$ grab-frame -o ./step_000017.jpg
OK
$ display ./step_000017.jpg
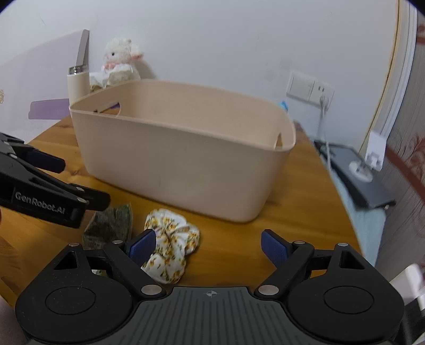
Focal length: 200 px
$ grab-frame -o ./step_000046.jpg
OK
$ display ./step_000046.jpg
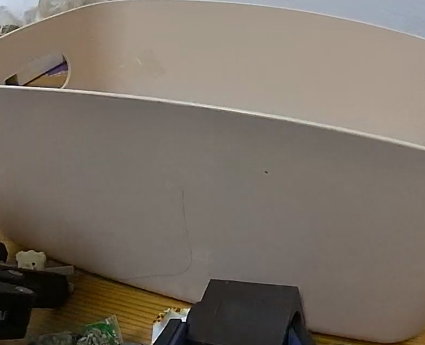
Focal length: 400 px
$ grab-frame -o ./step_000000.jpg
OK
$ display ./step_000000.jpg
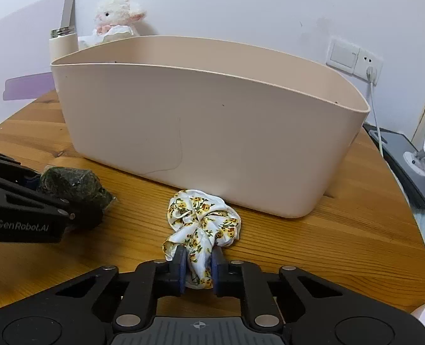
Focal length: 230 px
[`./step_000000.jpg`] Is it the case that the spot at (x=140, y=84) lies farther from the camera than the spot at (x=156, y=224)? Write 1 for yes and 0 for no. 0
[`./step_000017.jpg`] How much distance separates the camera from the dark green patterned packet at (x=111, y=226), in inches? 7.7 inches from the camera.
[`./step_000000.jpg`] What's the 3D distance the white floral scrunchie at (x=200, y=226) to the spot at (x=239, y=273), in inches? About 2.5 inches, straight-line.
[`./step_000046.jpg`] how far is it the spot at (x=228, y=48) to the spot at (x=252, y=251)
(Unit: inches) ~8.3 inches
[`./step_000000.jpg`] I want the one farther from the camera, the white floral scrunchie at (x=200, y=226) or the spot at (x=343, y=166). That's the spot at (x=343, y=166).
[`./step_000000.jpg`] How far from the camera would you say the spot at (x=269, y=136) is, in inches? Estimated at 6.0 inches.
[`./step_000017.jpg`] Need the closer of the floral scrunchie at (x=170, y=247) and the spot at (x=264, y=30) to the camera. I'd say the floral scrunchie at (x=170, y=247).
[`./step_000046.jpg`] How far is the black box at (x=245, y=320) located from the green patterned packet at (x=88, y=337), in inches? Looks like 3.9 inches.
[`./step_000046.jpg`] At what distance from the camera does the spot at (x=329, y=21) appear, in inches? Roughly 11.3 inches from the viewpoint.
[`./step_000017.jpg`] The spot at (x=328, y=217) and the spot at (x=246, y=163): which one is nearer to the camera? The spot at (x=246, y=163) sits closer.
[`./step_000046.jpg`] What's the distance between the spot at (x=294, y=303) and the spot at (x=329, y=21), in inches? Looks like 8.9 inches.
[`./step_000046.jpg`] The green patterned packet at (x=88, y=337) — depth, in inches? It's roughly 7.4 inches from the lens.
